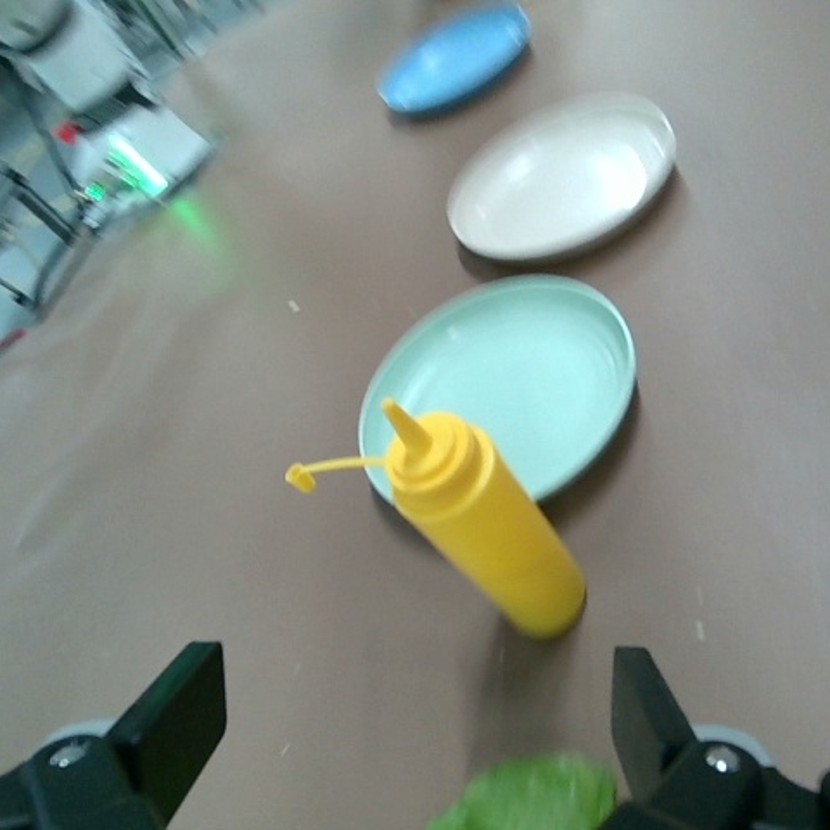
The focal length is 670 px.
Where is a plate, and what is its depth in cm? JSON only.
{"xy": [571, 172], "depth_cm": 58.7}
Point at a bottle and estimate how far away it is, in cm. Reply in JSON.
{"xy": [455, 488], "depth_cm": 25.2}
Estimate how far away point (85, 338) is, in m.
0.840
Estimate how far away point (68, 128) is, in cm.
98.9
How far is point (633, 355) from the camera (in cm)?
41.0
